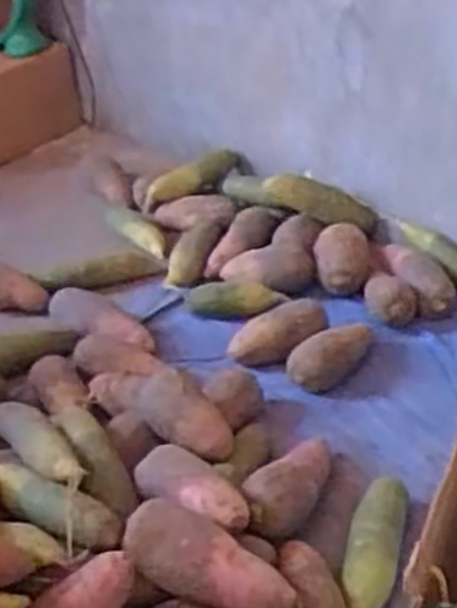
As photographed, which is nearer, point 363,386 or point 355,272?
point 363,386

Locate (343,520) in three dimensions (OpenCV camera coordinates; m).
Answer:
(0.138, 0.259, 1.074)

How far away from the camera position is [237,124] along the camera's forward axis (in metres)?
1.634

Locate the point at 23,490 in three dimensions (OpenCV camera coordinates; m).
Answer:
(-0.223, 0.205, 1.010)

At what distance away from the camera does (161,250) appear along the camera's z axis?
1.516 metres

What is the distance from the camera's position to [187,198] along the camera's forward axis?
5.147ft

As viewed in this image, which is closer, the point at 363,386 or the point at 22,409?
the point at 22,409

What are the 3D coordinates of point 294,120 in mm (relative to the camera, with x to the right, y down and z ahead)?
(114, -313, 1564)

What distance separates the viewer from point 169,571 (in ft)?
3.017

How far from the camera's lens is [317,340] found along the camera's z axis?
4.151 feet

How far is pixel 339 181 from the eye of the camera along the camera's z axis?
1.510 metres

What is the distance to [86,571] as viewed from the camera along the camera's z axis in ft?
2.906

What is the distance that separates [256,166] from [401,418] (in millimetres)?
617

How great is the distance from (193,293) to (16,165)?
59.6 centimetres

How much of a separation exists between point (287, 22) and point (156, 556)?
2.961 feet

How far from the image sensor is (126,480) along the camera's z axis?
1.016 metres

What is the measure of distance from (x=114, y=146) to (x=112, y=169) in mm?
153

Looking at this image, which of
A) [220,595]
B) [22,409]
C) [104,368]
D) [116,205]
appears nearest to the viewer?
[220,595]

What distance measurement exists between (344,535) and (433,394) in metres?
0.268

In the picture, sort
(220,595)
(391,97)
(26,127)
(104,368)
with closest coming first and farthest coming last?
(220,595), (104,368), (391,97), (26,127)

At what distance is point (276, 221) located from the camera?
1.530 m

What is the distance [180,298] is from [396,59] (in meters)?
0.493
